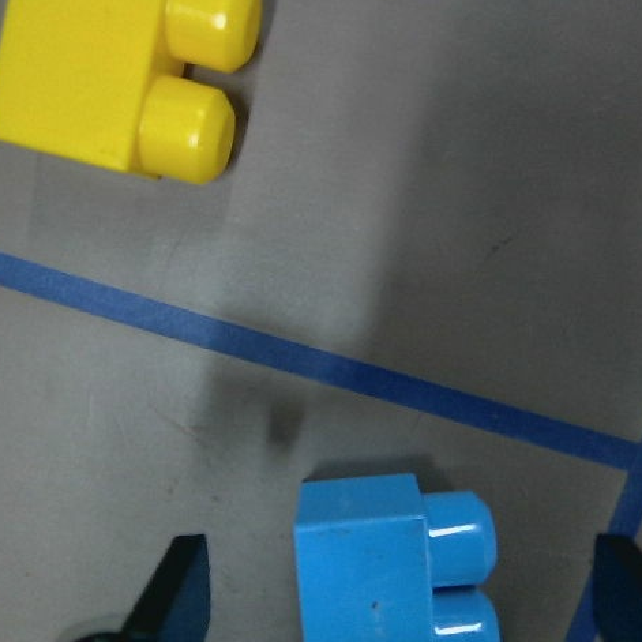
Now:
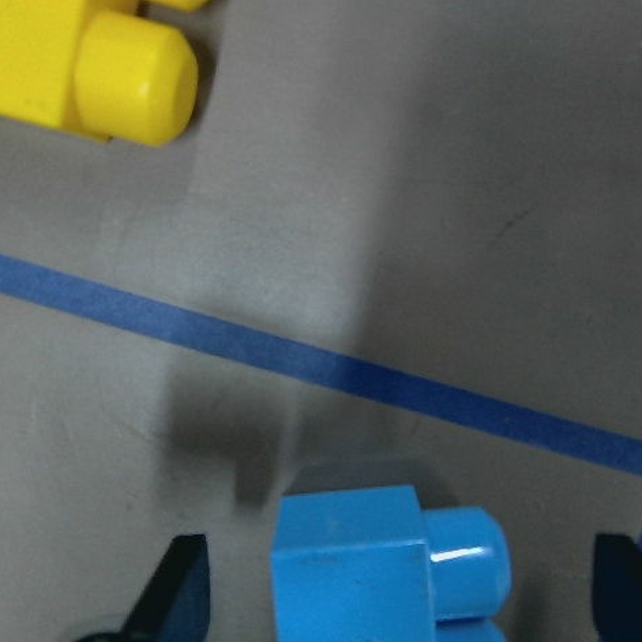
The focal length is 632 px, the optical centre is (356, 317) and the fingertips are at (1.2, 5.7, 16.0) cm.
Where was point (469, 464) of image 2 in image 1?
[463, 455]
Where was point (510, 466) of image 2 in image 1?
[498, 457]
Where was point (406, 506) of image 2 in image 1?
[408, 490]
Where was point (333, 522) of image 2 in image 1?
[346, 502]
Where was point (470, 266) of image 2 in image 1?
[463, 284]
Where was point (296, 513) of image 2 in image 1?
[314, 495]
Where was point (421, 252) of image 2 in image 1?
[422, 272]
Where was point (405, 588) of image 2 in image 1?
[407, 557]
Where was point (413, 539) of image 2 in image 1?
[414, 515]
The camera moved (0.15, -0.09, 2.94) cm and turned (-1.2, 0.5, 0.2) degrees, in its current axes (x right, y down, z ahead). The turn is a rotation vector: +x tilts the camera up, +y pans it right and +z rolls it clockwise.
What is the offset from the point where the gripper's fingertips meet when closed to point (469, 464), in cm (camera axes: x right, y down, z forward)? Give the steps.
In image 1: (463, 455)
Lens distortion: small
Corrected for the turn = (463, 455) rotated by (1.2, -0.5, -0.2) degrees = (457, 441)
Disparity in y = 441 - 464 = -23 px
Pixels from centre = 441 - 317 = 124 px
Depth = (focal length * move down - pixels from centre * move ahead) / disparity = (632 * (-0.09) - 124 * 2.94) / (-23) = (-56.88 - 364.56) / (-23) = -421.44 / (-23) = 18.3 cm
Right of the camera = (x - centre x) * depth / focal length = (469 - 356) * 18.3 / 632 = 3.3 cm
Down from the camera = (y - centre y) * depth / focal length = (464 - 317) * 18.3 / 632 = 4.3 cm
From the fingertips = (right, down, depth) - fingertips = (3.3, 4.3, 18.3) - (1.2, 5.7, 16.0) = (2.1, -1.4, 2.3) cm
Would closing now pinch that exact spot? no
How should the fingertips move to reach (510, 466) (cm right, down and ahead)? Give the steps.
In image 1: (498, 457)
Lens distortion: small
Corrected for the turn = (498, 457) rotated by (1.2, -0.5, -0.2) degrees = (492, 442)
Disparity in y = 442 - 466 = -24 px
Pixels from centre = 442 - 317 = 125 px
Depth = (focal length * move down - pixels from centre * move ahead) / disparity = (632 * (-0.09) - 125 * 2.94) / (-24) = (-56.88 - 367.5) / (-24) = -424.38 / (-24) = 17.7 cm
Right of the camera = (x - centre x) * depth / focal length = (510 - 356) * 17.7 / 632 = 4.3 cm
Down from the camera = (y - centre y) * depth / focal length = (466 - 317) * 17.7 / 632 = 4.2 cm
From the fingertips = (right, down, depth) - fingertips = (4.3, 4.2, 17.7) - (1.2, 5.7, 16.0) = (3.1, -1.5, 1.7) cm
Would closing now pinch that exact spot? no
